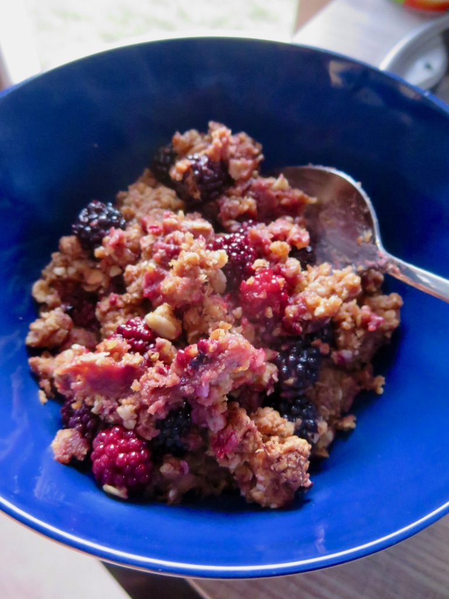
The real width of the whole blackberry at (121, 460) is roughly 2 cm.
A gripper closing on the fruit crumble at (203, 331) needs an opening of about 12 cm.
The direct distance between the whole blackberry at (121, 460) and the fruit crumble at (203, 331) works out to 5 cm.
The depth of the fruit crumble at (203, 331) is 24 cm.
